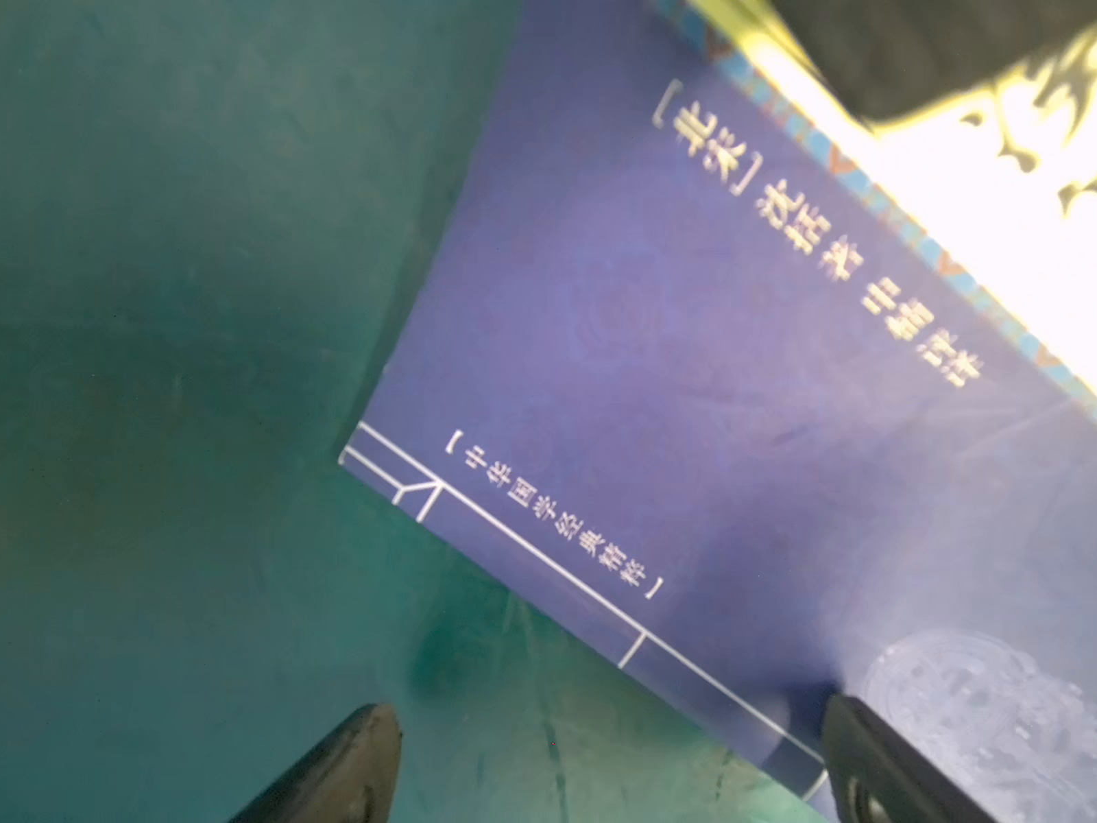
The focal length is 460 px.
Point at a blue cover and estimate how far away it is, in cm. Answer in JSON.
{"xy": [801, 504], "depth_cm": 9.2}
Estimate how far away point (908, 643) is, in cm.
9.7
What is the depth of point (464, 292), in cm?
8.7
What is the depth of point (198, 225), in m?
0.089
